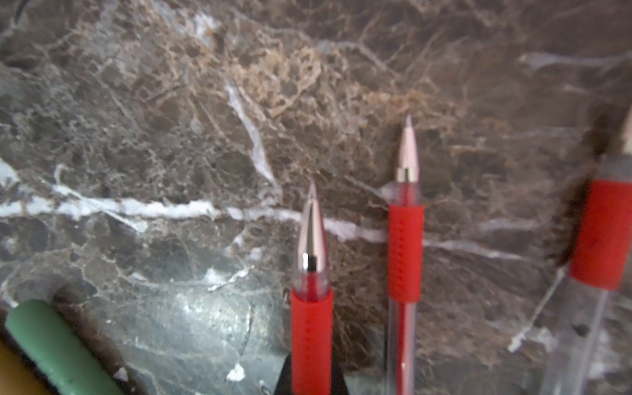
Query: Compute the depth of the spot at (x=430, y=171) in camera coordinates.
[A] 9 cm
[B] 4 cm
[C] 2 cm
[D] 6 cm
Result: A
Query: What depth would a depth sensor at the camera report for the sage-green pen at (x=62, y=359)?
[A] 6 cm
[B] 10 cm
Result: B
Query: Say whether the spot at (x=45, y=111) is located less than 5 cm from the camera that shot this.
[A] No
[B] Yes
Result: A
Query: How far is the spot at (x=577, y=213) from where the picture was taken?
[A] 3 cm
[B] 8 cm
[C] 2 cm
[D] 5 cm
Result: B
